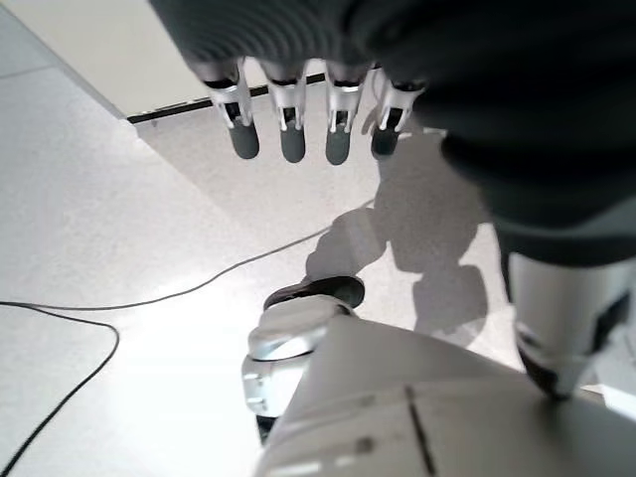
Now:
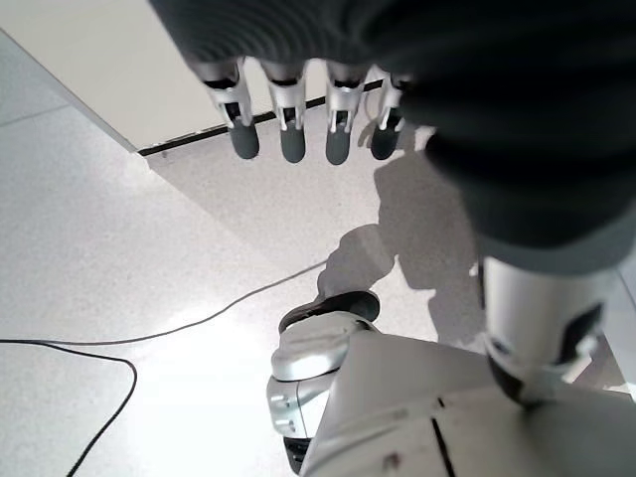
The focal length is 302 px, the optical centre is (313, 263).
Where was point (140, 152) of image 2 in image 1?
[129, 119]
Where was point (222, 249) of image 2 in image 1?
[209, 225]
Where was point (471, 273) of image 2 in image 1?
[460, 264]
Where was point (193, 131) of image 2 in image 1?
[184, 101]
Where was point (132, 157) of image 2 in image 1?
[120, 124]
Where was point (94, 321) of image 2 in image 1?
[78, 289]
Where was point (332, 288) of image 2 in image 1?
[319, 272]
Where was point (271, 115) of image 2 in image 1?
[265, 92]
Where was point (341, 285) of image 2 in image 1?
[328, 269]
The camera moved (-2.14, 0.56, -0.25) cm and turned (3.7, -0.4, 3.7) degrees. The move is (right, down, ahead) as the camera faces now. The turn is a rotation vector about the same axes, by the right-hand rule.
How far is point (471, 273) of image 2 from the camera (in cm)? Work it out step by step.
Match in image 1: (460, 264)
Lens distortion: small
With the camera's turn undone = (460, 264) rotated by (-3.7, 0.4, -3.7) degrees = (463, 274)
Shift in x = 463 − 471 = -8 px, too small to triangulate
Depth ≈ 66.0 cm
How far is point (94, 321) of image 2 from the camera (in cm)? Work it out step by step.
Match in image 1: (78, 289)
Lens distortion: small
With the camera's turn undone = (78, 289) rotated by (-3.7, 0.4, -3.7) degrees = (82, 324)
Shift in x = 82 − 94 = -12 px
Pixels from centre = 82 − 313 = -231 px
Depth = (focal length × move right − pixels from centre × move ahead) / shift = (302 × (-2.14) − (-231) × (-0.25)) / (-12) = (-646.28 − 57.75) / (-12) = -704.03 / (-12) = 58.7 cm
